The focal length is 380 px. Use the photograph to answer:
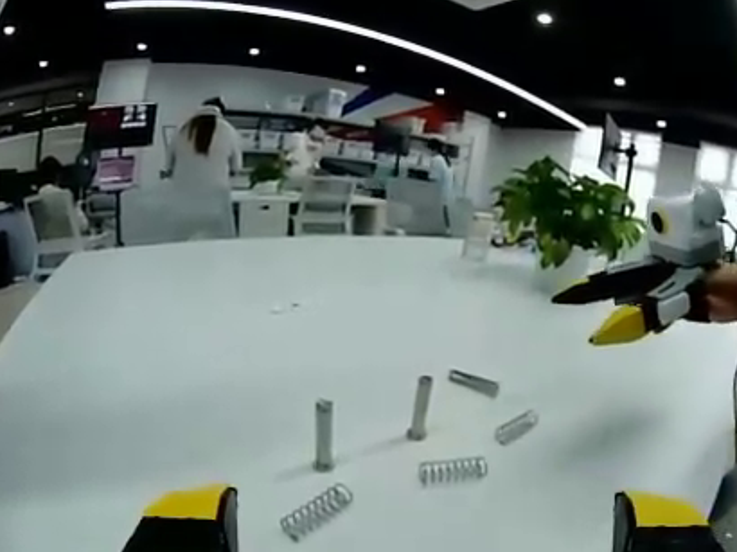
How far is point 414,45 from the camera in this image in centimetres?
391.6

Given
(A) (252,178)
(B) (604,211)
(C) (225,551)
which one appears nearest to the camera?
(C) (225,551)

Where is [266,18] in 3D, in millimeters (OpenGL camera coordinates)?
(-1474, 3390, -4079)

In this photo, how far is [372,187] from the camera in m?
4.122

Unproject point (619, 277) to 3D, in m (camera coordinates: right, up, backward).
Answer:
(0.245, 0.004, -0.319)

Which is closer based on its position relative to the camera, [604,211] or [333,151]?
[604,211]

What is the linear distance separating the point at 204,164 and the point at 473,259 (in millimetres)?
1881

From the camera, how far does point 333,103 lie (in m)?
5.359

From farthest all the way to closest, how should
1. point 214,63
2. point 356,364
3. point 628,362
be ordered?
point 214,63, point 628,362, point 356,364

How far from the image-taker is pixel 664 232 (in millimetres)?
276

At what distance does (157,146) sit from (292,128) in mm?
2043

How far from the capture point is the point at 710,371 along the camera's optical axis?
0.456 metres

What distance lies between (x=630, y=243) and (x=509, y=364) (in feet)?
1.969

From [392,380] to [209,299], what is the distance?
358 millimetres

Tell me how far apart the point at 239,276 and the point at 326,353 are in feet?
1.207

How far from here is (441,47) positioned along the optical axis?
13.563 feet

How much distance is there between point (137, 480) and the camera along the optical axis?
0.700ft

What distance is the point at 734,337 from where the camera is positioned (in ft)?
2.220

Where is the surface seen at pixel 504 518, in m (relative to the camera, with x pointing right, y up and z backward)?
(0.089, -0.167, -0.211)

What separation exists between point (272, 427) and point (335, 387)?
0.292ft

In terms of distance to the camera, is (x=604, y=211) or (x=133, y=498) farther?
(x=604, y=211)

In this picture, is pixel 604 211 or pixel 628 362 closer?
pixel 628 362

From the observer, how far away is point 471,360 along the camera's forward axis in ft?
1.502
